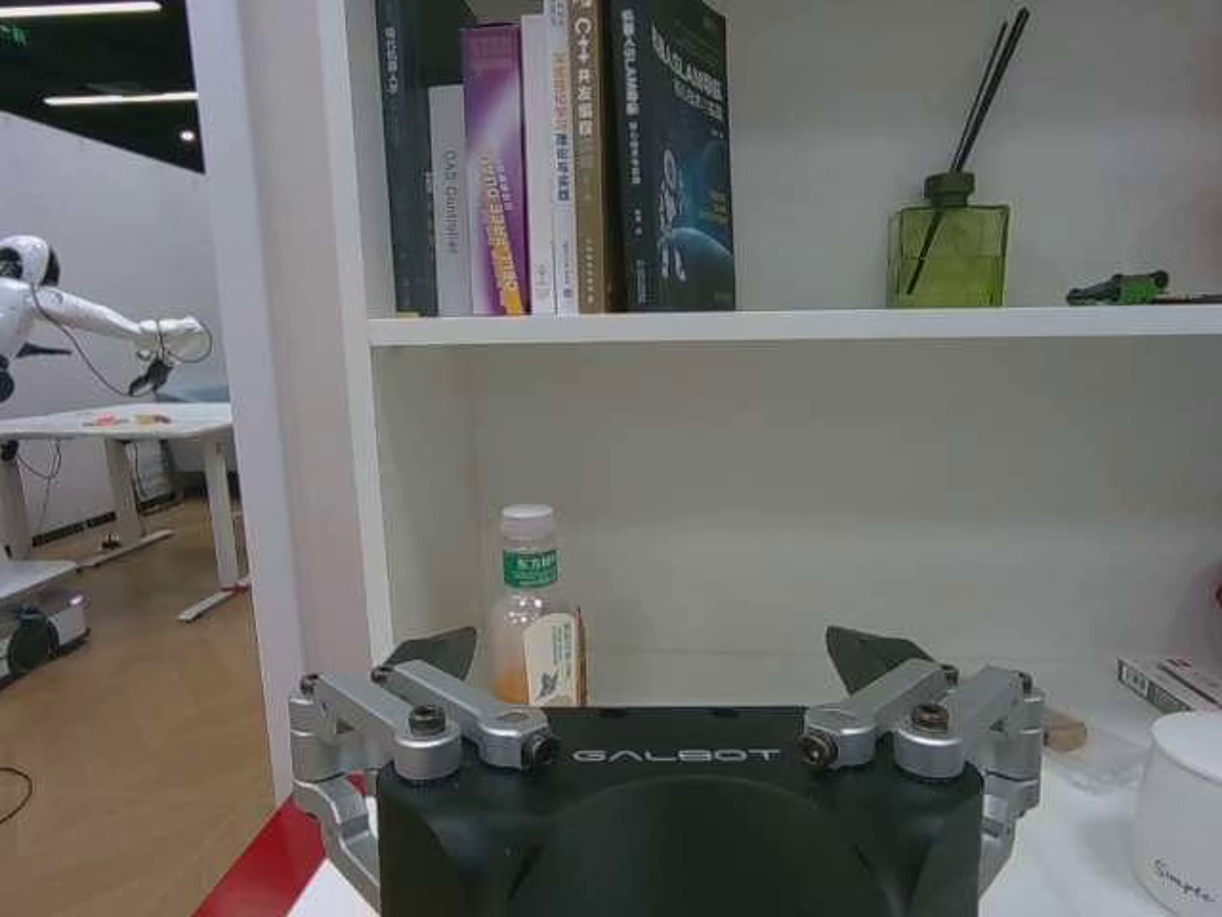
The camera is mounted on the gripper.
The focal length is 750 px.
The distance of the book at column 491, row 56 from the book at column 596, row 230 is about 15 cm.
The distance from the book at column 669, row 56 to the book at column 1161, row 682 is 67 cm.
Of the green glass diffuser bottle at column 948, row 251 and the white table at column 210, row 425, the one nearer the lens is the green glass diffuser bottle.
